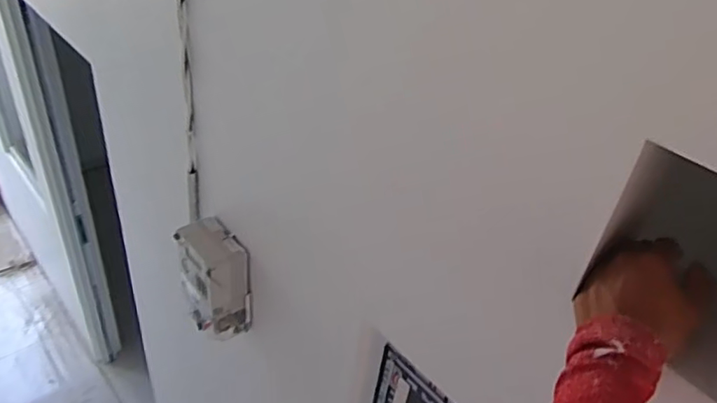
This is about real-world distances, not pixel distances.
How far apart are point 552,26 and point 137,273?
153.9 cm

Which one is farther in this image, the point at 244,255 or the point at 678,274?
the point at 244,255

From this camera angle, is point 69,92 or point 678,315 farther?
point 69,92

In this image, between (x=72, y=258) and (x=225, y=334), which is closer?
(x=225, y=334)

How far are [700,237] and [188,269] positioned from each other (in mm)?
834

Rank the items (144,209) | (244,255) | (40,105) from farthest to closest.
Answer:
1. (40,105)
2. (144,209)
3. (244,255)

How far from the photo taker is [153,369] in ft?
6.951

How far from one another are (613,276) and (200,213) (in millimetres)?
867

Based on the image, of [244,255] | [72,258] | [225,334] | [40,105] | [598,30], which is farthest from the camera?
[72,258]

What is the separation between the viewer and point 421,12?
89.4 cm

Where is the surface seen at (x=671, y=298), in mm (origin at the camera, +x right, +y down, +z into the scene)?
(259, 80, 460)

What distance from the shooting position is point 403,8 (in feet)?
2.946

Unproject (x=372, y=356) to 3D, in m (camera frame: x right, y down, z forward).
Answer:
(0.022, 0.235, 0.844)

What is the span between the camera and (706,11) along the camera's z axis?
614 millimetres

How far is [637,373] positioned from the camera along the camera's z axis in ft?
1.372

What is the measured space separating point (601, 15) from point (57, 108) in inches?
84.00

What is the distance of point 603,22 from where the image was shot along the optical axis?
70.3 centimetres

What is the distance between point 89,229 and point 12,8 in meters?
0.974

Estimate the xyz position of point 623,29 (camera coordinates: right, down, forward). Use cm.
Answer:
(32.7, -21.2, 68.8)

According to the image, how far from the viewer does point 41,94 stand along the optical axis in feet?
7.148

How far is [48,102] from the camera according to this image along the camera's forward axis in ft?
7.079

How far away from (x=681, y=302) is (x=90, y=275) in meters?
2.646

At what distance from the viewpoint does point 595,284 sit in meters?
0.491
